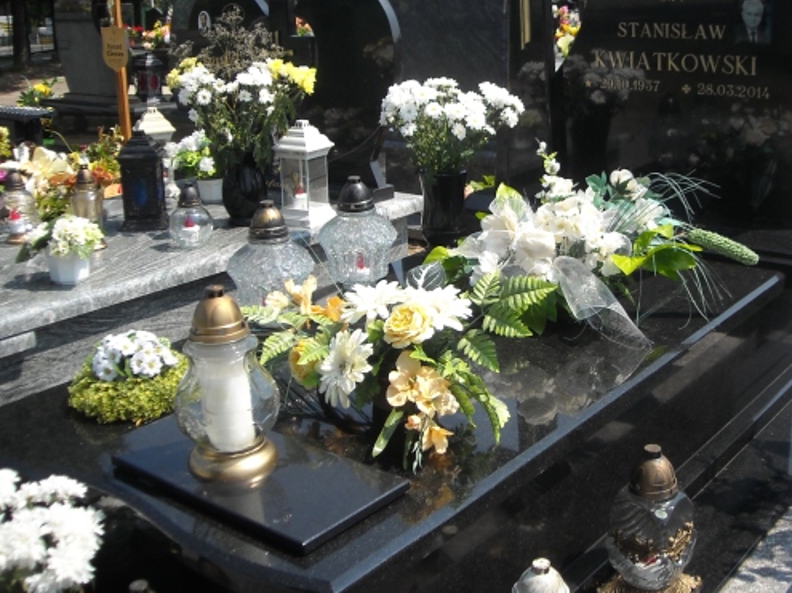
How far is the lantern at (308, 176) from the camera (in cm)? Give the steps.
Opposite edges: (303, 119), (305, 230)
Real span ≈ 35.9 cm
Span in pixels = sqrt((305 - 303)^2 + (230 - 119)^2) = 111 px
Focal length ≈ 1040 px
Depth = focal length * real span / span in pixels = 1040 * 35.9 / 111 = 336.4 cm
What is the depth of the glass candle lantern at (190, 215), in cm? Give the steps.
Opposite edges: (190, 182), (190, 248)
Real span ≈ 19.8 cm
Span in pixels = 248 - 182 = 66 px
Depth = focal length * real span / span in pixels = 1040 * 19.8 / 66 = 312.0 cm
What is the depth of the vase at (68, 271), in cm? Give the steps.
Opposite edges: (48, 269), (90, 269)
Real span ≈ 11.1 cm
Span in pixels = 90 - 48 = 42 px
Depth = focal length * real span / span in pixels = 1040 * 11.1 / 42 = 274.9 cm
